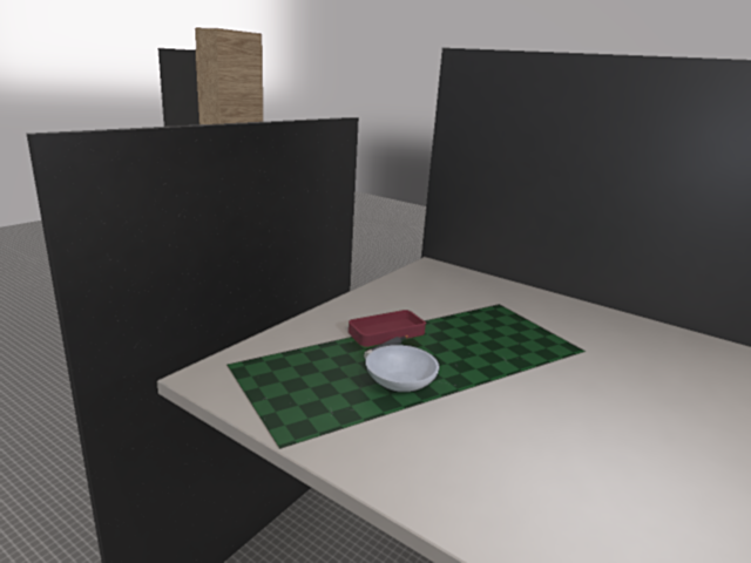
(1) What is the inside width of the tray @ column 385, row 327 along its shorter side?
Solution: 0.068 m
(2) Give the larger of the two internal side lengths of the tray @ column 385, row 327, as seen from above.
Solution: 0.141 m
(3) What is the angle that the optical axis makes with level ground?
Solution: 22°
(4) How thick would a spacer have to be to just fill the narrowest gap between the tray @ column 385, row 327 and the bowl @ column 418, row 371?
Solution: 0.074 m
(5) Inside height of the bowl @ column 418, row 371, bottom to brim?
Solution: 0.035 m
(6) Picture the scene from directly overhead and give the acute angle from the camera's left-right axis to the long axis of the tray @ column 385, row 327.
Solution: 29°
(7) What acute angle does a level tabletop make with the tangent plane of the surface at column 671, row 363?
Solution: 0°
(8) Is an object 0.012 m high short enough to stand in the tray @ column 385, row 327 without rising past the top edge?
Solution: yes
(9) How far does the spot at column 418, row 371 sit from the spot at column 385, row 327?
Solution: 0.184 m
